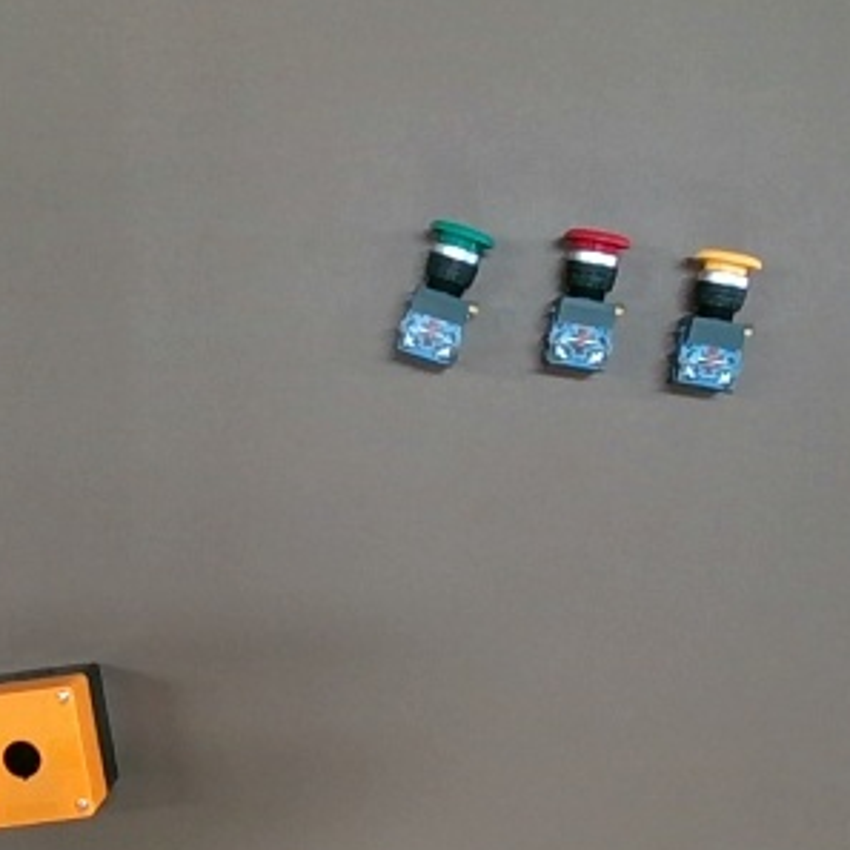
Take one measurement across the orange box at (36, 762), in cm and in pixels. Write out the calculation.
Real span ≈ 8.4 cm
Edge pixels: (22, 674), (45, 818)
Span in pixels = √((45 − 22)² + (818 − 674)²) = 146 px
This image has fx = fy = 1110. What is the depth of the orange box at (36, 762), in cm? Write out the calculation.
Distance from the camera = focal length × real span ÷ span in pixels = 1110 × 8.4 ÷ 146 = 63.9 cm
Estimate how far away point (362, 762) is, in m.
0.698
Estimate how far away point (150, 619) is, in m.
0.684
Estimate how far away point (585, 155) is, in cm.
64.5
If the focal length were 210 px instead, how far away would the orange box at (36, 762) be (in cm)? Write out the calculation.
Distance from the camera = focal length × real span ÷ span in pixels = 210 × 8.4 ÷ 146 = 12.1 cm
